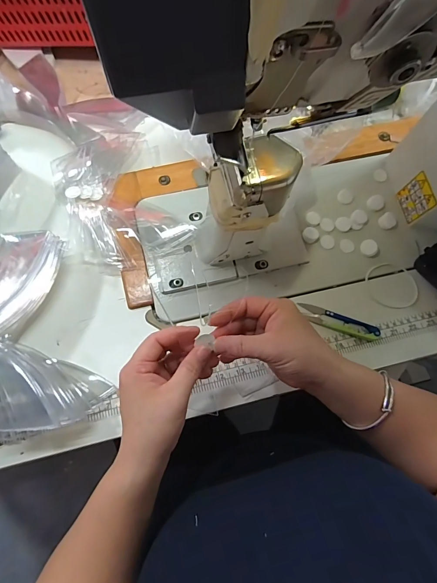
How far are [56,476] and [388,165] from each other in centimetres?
121.9

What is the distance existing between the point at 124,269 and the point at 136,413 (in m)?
0.207

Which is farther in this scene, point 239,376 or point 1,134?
point 1,134

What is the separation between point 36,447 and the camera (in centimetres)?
36.2

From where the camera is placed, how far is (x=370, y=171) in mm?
490

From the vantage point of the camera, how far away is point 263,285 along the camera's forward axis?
1.436 ft

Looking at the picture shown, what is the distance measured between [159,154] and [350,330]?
384mm

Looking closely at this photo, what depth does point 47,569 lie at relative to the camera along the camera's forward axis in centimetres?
29.6

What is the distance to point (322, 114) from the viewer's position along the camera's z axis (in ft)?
0.701

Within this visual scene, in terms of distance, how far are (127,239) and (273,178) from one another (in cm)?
22.9

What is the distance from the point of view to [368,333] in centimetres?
41.2

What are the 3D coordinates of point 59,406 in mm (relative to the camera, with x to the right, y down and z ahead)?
(-160, 116, 334)

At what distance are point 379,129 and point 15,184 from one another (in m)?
0.551

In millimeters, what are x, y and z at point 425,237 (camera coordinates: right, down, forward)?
(289, -75, 461)

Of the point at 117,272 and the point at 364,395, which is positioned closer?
the point at 364,395

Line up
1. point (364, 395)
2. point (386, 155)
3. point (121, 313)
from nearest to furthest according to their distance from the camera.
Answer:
1. point (364, 395)
2. point (121, 313)
3. point (386, 155)

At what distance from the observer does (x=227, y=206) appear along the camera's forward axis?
0.295 meters

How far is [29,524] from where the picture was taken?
99.2 centimetres

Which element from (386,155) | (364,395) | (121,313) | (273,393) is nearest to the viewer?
(364,395)

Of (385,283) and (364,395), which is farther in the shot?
(385,283)

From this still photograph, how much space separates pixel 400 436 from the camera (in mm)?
318

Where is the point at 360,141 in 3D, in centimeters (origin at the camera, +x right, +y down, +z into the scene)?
(21.5, -22.7, 50.2)

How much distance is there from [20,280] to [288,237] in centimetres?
33.4
